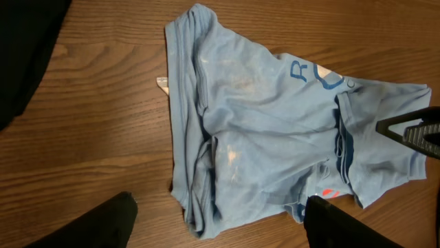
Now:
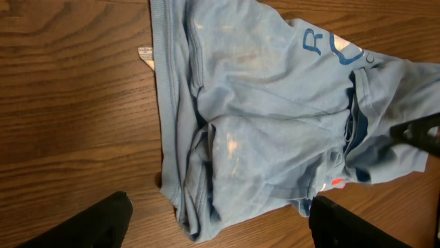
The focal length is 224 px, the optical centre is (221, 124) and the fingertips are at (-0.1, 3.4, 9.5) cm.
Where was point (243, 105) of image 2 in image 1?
[241, 123]
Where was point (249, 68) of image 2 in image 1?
[245, 93]
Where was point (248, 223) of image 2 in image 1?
[247, 228]
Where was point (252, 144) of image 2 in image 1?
[249, 155]
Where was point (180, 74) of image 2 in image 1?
[189, 97]
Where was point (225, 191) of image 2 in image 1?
[225, 192]
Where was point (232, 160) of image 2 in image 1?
[231, 168]
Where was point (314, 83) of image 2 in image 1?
[302, 105]
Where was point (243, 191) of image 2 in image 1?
[242, 195]
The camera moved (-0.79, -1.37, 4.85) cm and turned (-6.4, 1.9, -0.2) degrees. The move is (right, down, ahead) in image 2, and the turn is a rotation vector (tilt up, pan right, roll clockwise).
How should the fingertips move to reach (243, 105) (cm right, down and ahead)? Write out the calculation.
In image 1: (241, 123)
Lens distortion: small
Corrected for the turn = (241, 123) rotated by (6.4, -1.9, 0.2) degrees = (234, 98)
Disparity in x = 234 - 243 = -9 px, too small to triangulate
Depth ≈ 24.0 cm
Right of the camera = (x - centre x) × depth / focal length = (243 - 221) × 24.0 / 224 = 2.4 cm
Down from the camera = (y - centre y) × depth / focal length = (105 - 124) × 24.0 / 224 = -2.0 cm
Offset = (right, down, depth) - fingertips = (2.4, -2.0, 24.0) - (-0.1, 3.4, 9.5) = (2.5, -5.4, 14.5) cm
Between the fingers? no
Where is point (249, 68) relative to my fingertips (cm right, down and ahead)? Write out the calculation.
In image 1: (245, 93)
Lens distortion: small
Corrected for the turn = (245, 93) rotated by (6.4, -1.9, 0.2) degrees = (238, 67)
Disparity in x = 238 - 249 = -11 px
Pixels from centre = 238 - 221 = 17 px
Depth = (focal length × move right - pixels from centre × move ahead) / disparity = (224 × (-0.79) - 17 × 4.85) / (-11) = (-176.96 - 82.45) / (-11) = -259.41 / (-11) = 23.6 cm
Right of the camera = (x - centre x) × depth / focal length = (249 - 221) × 23.6 / 224 = 3.0 cm
Down from the camera = (y - centre y) × depth / focal length = (68 - 124) × 23.6 / 224 = -5.9 cm
Offset = (right, down, depth) - fingertips = (3.0, -5.9, 23.6) - (-0.1, 3.4, 9.5) = (3.1, -9.3, 14.1) cm
Between the fingers? no
